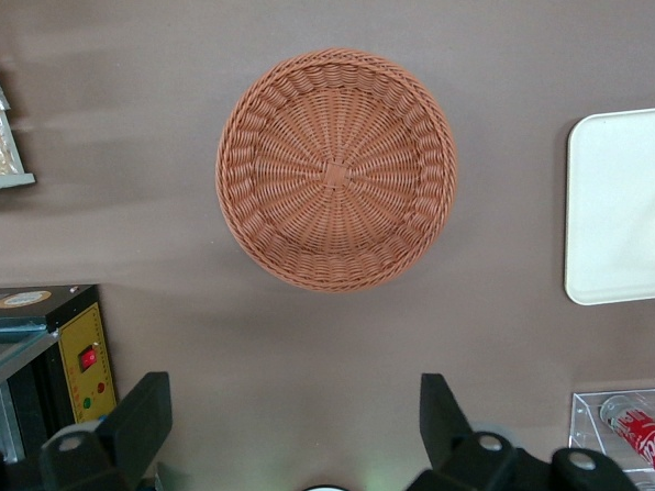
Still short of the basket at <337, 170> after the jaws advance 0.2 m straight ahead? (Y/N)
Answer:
Y.
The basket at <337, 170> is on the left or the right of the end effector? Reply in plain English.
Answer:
The lateral correction needed for the basket at <337, 170> is to the right.
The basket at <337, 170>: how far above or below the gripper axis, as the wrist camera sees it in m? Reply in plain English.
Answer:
In the gripper frame, the vertical correction needed to align with the basket at <337, 170> is 0.080 m up.
